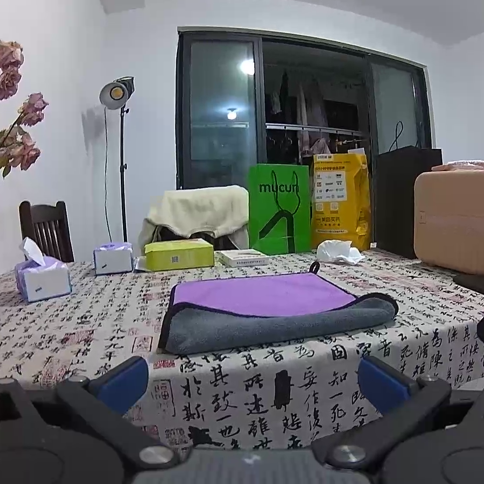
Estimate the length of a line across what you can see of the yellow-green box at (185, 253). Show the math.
Real size ≈ 17.9 cm
Edge pixels: (143, 258), (214, 251)
Size in the image = sqrt((214 - 143)^2 + (258 - 251)^2) = 71 px
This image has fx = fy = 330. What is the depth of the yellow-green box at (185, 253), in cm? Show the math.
Distance = focal length * real size / size in the image = 330 * 17.9 / 71 = 83.2 cm
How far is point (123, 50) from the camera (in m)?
1.898
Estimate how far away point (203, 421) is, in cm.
31.5
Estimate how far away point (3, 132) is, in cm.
56.1
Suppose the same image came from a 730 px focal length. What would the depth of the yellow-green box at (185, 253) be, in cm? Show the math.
Distance = focal length * real size / size in the image = 730 * 17.9 / 71 = 184.0 cm
